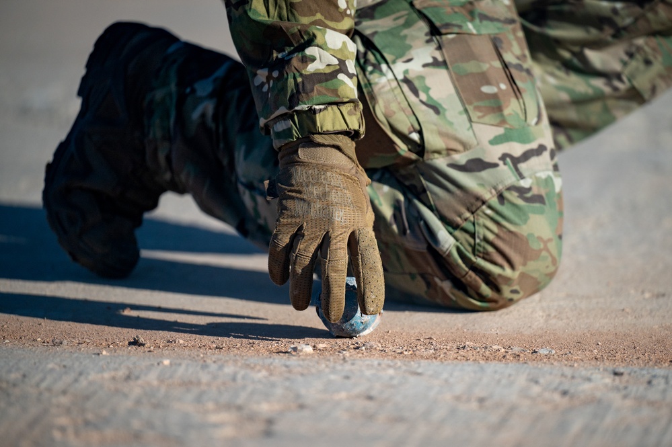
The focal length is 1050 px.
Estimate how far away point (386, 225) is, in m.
1.20
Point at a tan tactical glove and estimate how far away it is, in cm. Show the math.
Position in the image: (325, 226)
Opposite edges: (311, 136), (338, 318)
Size in pixels = √((338 − 311)² + (318 − 136)²) = 184 px
Actual size ≈ 18.3 cm
Depth = focal length × actual size ÷ size in pixels = 1050 × 18.3 ÷ 184 = 104.4 cm
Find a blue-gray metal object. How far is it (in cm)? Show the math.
Position in the image: (350, 314)
Opposite edges: (313, 287), (370, 331)
Size in pixels = √((370 − 313)² + (331 − 287)²) = 72 px
Actual size ≈ 7.6 cm
Depth = focal length × actual size ÷ size in pixels = 1050 × 7.6 ÷ 72 = 110.8 cm
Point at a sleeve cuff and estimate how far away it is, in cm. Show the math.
Position in the image: (317, 122)
Opposite edges: (265, 130), (362, 116)
Size in pixels = √((362 − 265)² + (130 − 116)²) = 98 px
Actual size ≈ 9.9 cm
Depth = focal length × actual size ÷ size in pixels = 1050 × 9.9 ÷ 98 = 106.1 cm
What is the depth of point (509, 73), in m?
1.23
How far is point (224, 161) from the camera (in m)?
1.31
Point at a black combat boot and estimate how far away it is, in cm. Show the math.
Position in the image: (107, 154)
Opposite edges: (89, 269), (129, 23)
Size in pixels = √((129 − 89)² + (269 − 23)²) = 249 px
Actual size ≈ 32.8 cm
Depth = focal length × actual size ÷ size in pixels = 1050 × 32.8 ÷ 249 = 138.3 cm
